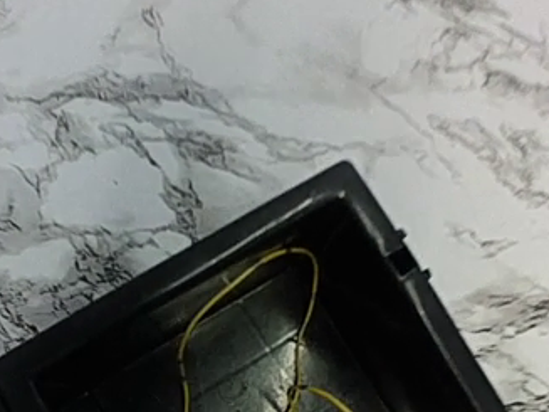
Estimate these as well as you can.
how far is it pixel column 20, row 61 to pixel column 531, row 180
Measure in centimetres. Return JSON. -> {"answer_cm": 26.2}
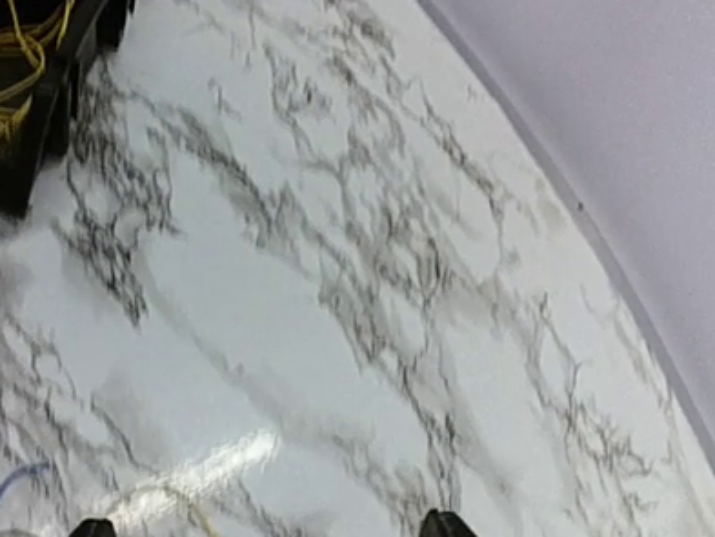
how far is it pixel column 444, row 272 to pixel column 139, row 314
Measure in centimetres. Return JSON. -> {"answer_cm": 18.6}
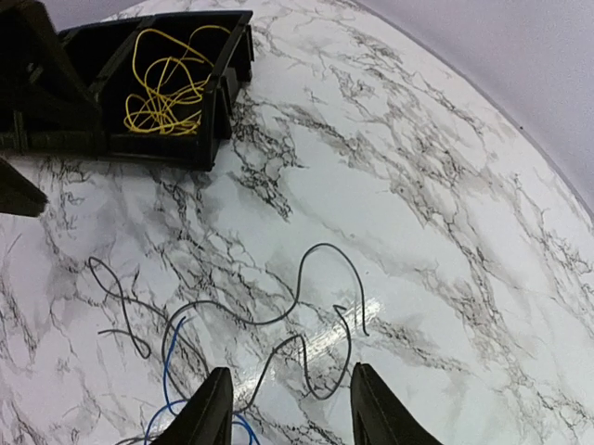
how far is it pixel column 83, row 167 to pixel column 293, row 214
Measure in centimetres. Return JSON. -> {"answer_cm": 23.3}
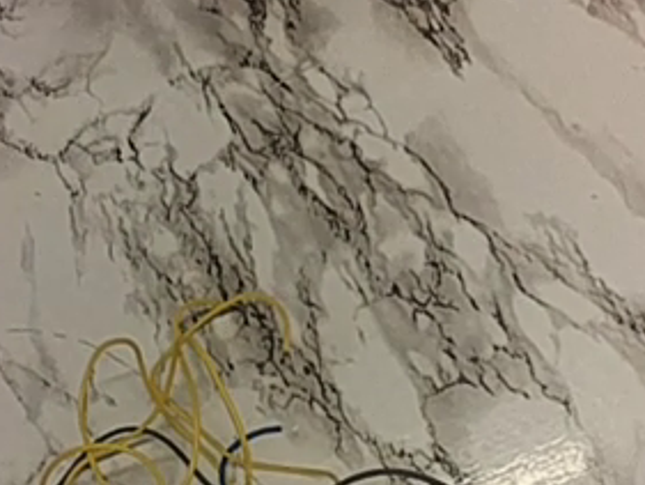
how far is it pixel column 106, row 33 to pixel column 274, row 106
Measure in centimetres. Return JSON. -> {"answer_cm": 8.9}
